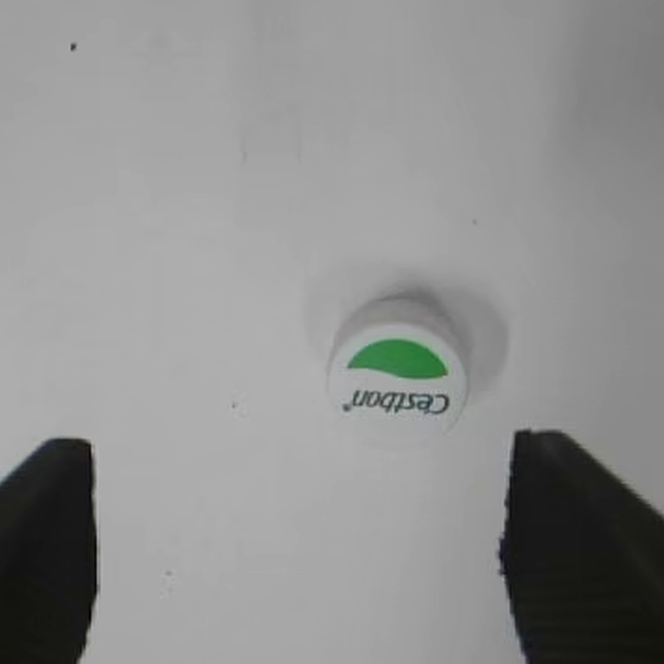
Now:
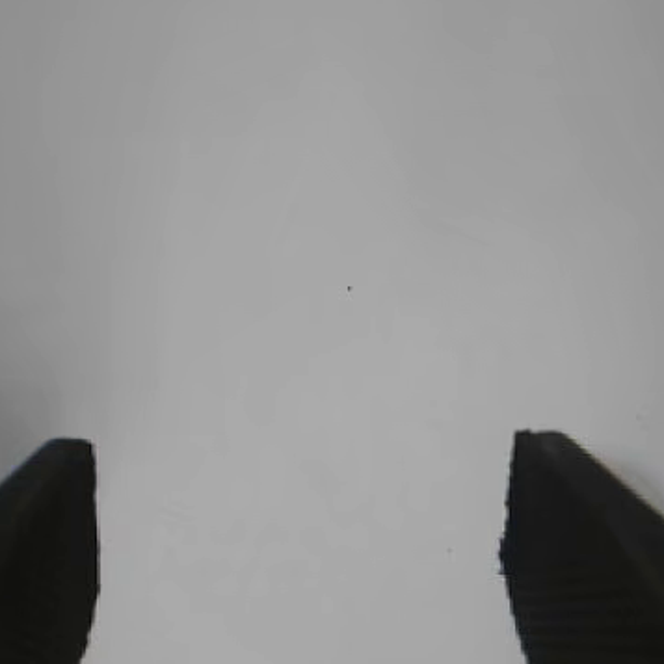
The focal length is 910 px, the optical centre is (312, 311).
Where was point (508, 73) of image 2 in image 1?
out of view
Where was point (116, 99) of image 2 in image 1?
out of view
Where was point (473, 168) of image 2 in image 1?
out of view
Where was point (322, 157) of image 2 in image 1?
out of view
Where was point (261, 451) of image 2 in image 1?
out of view
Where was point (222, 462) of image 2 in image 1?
out of view
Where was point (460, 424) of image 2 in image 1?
[250, 211]
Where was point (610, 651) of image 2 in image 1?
on the gripper
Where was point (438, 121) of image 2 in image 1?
out of view
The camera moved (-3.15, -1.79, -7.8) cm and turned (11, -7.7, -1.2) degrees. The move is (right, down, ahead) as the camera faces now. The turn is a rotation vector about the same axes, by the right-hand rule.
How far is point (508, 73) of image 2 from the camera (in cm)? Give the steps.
Same point in image 1: out of view, so can't triangulate
Estimated depth ~ 25.8 cm
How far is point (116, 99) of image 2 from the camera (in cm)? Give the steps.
Same point in image 1: out of view, so can't triangulate
Estimated depth ~ 29.7 cm
